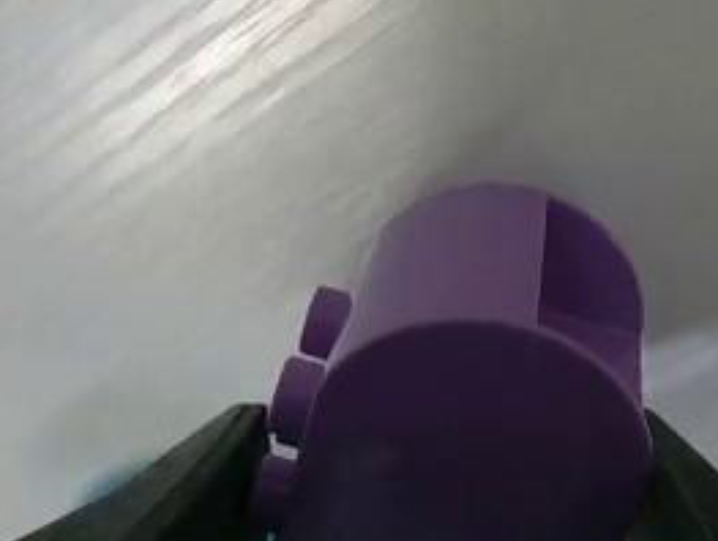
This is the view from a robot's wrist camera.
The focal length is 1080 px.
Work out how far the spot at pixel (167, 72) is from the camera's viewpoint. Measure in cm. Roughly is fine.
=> That's 16 centimeters.
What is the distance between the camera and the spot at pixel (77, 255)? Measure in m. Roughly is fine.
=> The camera is 0.17 meters from the spot at pixel (77, 255).
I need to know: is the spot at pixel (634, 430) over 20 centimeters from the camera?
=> No
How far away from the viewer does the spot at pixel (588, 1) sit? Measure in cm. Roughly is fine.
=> The depth is 14 centimeters.
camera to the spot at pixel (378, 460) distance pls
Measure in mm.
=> Somewhere near 123 millimeters.
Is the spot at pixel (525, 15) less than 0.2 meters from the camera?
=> Yes
